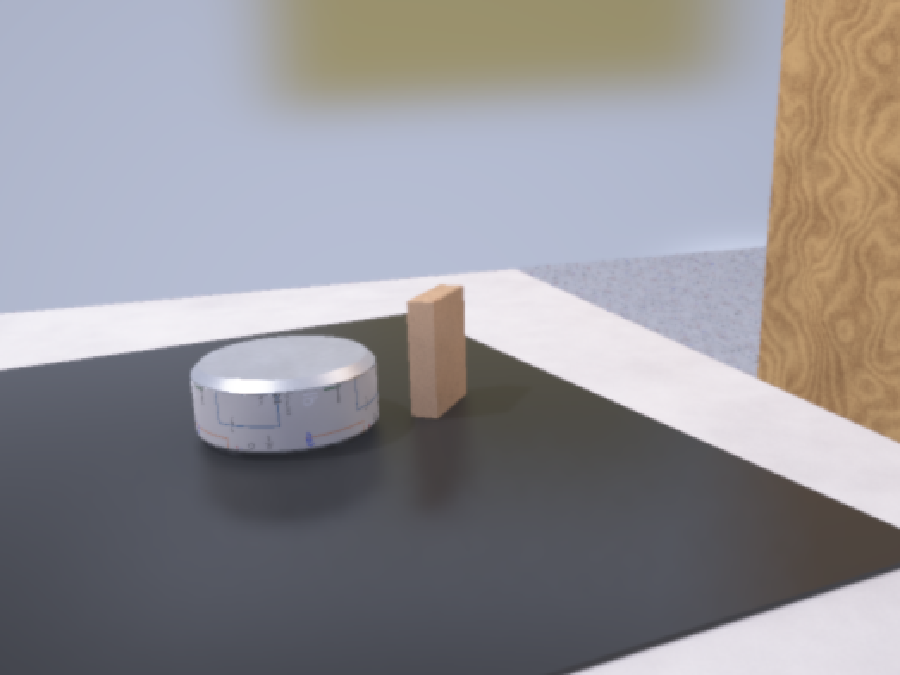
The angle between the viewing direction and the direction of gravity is 76 deg.
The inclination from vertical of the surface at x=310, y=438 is 1 deg.
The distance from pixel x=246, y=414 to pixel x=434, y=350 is 92 millimeters.
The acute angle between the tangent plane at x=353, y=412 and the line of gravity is 0 deg.
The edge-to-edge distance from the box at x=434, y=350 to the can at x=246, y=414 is 16 millimeters.
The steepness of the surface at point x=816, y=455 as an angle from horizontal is 0 deg.
